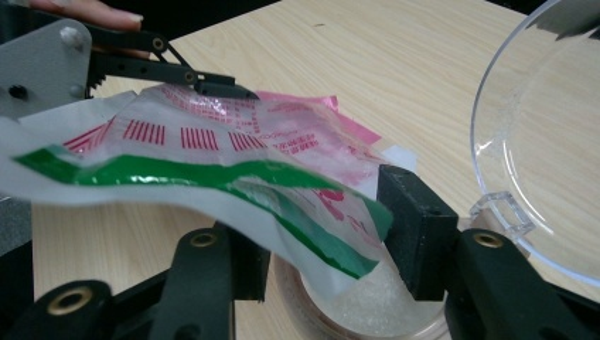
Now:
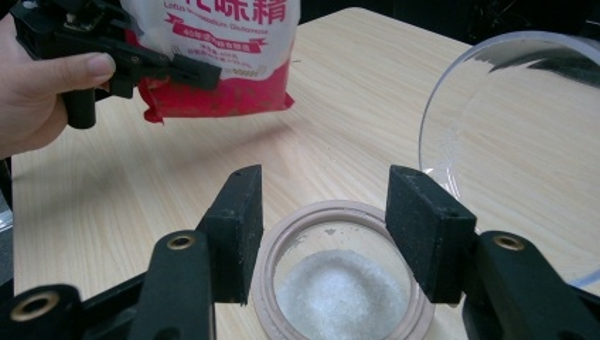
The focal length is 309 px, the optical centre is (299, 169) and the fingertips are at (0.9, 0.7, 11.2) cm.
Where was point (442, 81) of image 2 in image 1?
[505, 46]
